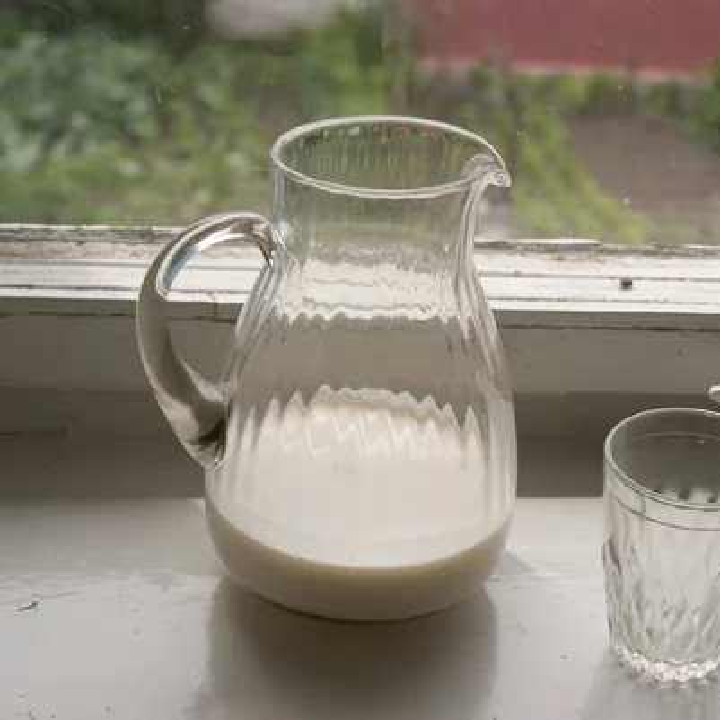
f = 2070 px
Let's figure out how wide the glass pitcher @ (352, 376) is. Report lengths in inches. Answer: 5.8in
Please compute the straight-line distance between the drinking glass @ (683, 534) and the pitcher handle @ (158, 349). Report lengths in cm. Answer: 22.2cm
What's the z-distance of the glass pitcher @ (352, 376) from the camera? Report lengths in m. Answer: 0.837m
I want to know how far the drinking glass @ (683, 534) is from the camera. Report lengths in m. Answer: 0.829m
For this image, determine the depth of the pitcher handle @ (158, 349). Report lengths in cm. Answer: 82.4cm
